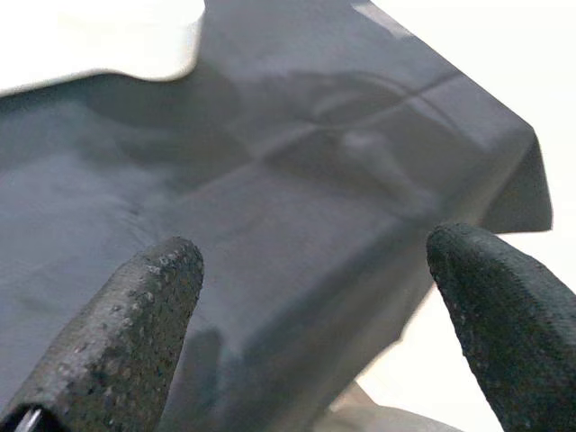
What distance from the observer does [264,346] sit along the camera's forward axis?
0.156 m

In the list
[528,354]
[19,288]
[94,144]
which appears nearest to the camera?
[528,354]

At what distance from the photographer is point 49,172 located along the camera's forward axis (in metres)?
0.169

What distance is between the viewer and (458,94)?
0.327m

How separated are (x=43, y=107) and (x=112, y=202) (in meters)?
0.065

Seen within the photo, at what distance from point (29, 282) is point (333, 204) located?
0.485 ft

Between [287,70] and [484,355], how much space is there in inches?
9.48

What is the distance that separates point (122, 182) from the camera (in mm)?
180

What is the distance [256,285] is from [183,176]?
7.0 centimetres

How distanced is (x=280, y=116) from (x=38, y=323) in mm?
172

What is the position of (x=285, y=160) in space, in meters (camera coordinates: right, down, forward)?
(-0.003, -0.033, 0.221)

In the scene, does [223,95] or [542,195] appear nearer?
[223,95]

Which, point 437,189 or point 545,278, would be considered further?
point 437,189

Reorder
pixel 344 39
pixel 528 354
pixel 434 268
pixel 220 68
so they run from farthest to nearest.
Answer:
pixel 344 39 > pixel 220 68 > pixel 434 268 > pixel 528 354

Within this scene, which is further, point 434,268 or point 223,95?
point 223,95

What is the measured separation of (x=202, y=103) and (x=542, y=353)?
0.683 feet

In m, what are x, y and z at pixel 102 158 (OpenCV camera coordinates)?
(-0.094, -0.028, 0.182)

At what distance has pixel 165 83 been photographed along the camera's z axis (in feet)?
0.718

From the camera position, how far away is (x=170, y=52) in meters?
0.209

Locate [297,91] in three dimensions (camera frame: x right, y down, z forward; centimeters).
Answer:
(0.5, -8.8, 26.1)

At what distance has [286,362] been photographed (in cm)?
16.1

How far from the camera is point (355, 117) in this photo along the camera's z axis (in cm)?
26.6

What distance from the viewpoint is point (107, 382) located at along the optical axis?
5.7cm
